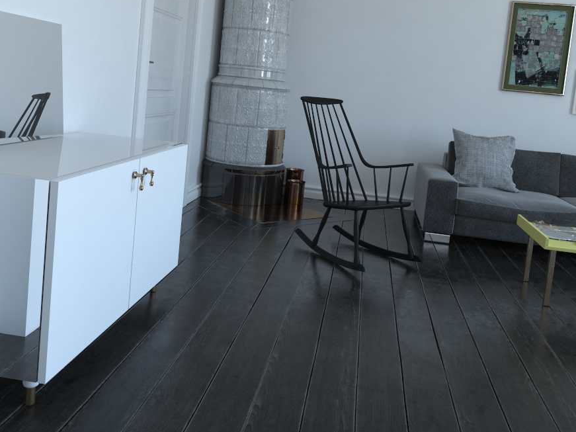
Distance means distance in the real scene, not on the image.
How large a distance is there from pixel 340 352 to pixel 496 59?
372 cm

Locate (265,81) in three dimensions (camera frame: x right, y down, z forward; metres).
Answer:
(-0.19, -1.14, 4.89)

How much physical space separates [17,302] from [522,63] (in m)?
4.73

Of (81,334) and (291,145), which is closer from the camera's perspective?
(81,334)

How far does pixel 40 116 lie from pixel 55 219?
3.09 ft

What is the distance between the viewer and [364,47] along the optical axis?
5.29m

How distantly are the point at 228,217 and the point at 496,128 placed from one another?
2.62m

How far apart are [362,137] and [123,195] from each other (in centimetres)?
360

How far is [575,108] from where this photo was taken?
512 cm

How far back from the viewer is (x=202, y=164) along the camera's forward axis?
206 inches

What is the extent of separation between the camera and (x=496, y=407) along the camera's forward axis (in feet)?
7.18

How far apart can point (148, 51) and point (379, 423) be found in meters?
2.56

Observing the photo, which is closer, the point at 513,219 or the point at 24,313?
the point at 24,313

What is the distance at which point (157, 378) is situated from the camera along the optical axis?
7.13ft

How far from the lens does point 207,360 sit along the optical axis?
2328 mm

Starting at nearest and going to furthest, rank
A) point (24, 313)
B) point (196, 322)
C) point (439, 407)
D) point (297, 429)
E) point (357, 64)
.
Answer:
point (24, 313) → point (297, 429) → point (439, 407) → point (196, 322) → point (357, 64)

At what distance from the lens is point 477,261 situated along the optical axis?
403 cm

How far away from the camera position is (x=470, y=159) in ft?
15.5

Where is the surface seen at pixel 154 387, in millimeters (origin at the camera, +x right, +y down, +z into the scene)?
(-456, 579, 2115)

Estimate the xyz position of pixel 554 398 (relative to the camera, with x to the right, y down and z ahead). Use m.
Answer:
(1.01, 0.68, 2.29)

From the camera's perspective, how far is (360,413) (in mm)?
2068

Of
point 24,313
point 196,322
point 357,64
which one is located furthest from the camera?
point 357,64

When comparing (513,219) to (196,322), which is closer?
(196,322)
